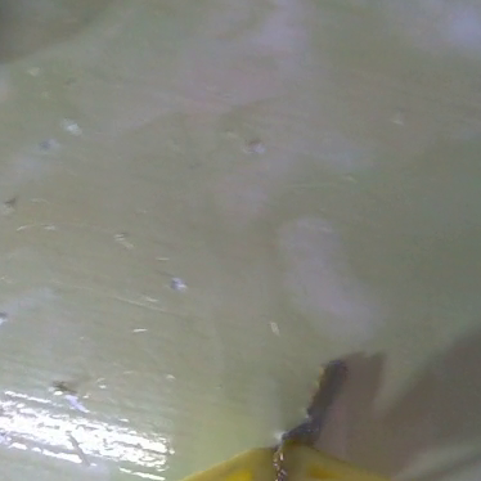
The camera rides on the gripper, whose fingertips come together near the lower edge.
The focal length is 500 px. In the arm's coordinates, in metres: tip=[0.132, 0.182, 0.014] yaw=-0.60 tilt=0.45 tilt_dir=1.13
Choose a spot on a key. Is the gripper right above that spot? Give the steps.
Key: pixel (317, 407)
Spot straight below the gripper: (283, 458)
Gap right in the picture: about 0.008 m
Gap up in the picture: about 0.010 m
Picture right, in the arm's axes = (cos(yaw), sin(yaw)) = (cos(-0.60), sin(-0.60)) = (0.825, -0.565)
Picture up, in the arm's axes = (-sin(yaw), cos(yaw)) = (0.565, 0.825)
Move = gap right * picture right + gap up * picture up = 0.008 * (0.825, -0.565) + 0.010 * (0.565, 0.825) = (0.012, 0.004) m
Goal = tip + move = (0.132, 0.182) + (0.012, 0.004) = (0.144, 0.186) m
Distance to move = sqrt(0.012^2 + 0.004^2) = 0.013 m
Lined up (within 0.02 m)? 0.013 < 0.02, so yes
